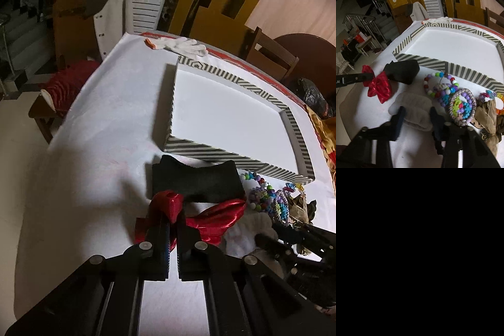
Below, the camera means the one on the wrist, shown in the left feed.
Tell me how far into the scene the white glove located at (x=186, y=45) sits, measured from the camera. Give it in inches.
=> 15
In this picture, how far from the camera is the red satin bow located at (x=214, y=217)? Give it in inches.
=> 5
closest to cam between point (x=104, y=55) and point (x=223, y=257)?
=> point (x=223, y=257)
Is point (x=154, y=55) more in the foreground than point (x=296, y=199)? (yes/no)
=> No.
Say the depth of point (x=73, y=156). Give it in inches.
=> 7
